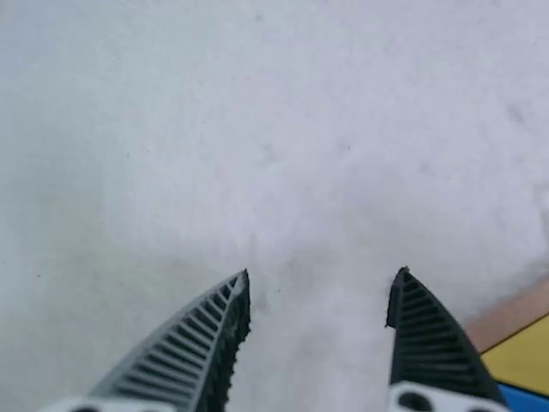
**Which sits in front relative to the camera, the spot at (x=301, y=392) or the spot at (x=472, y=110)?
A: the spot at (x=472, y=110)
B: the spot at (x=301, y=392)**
B

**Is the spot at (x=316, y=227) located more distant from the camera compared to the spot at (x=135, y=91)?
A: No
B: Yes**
A

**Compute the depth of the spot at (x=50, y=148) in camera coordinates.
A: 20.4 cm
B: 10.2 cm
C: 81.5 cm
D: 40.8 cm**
A

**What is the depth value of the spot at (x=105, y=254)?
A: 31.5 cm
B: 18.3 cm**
B

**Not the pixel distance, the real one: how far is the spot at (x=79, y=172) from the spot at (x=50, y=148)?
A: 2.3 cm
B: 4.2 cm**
A

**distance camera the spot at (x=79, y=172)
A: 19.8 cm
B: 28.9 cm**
A

